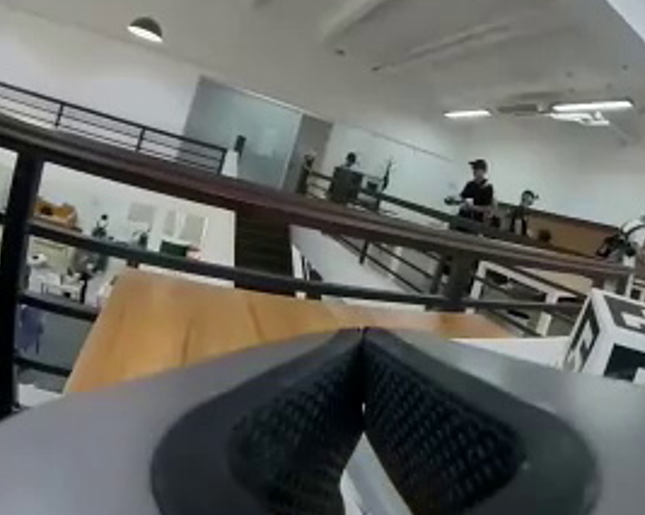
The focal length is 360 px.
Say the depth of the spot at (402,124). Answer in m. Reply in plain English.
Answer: Approximately 6.47 m.
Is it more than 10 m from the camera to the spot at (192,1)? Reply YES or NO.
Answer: NO
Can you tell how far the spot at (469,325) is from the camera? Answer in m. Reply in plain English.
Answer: It's 1.01 m away.
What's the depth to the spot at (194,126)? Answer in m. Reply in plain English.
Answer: Somewhere near 6.10 m.
